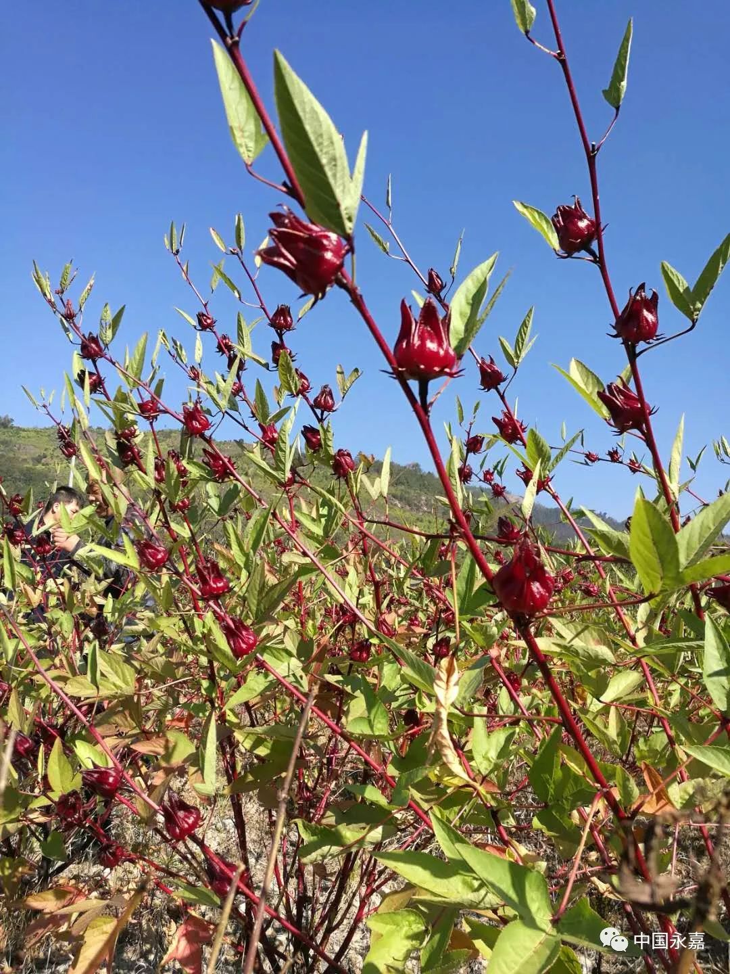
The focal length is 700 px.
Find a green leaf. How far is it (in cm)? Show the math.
Position in the image: (316, 152)
Edges: (276, 51), (349, 232)
Apparent size = √((349 - 276)² + (232 - 51)²) = 195 px
Physical size ≈ 8.0 cm
Depth = focal length × physical size / apparent size = 700 × 8.0 / 195 = 28.7 cm
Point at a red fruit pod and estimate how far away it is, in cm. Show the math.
Position in the image: (304, 252)
Edges: (269, 215), (335, 278)
Apparent size = √((335 - 269)² + (278 - 215)²) = 91 px
Physical size ≈ 4.1 cm
Depth = focal length × physical size / apparent size = 700 × 4.1 / 91 = 31.5 cm
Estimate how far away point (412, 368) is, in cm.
35.0
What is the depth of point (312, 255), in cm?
31.2
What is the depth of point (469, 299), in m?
0.406
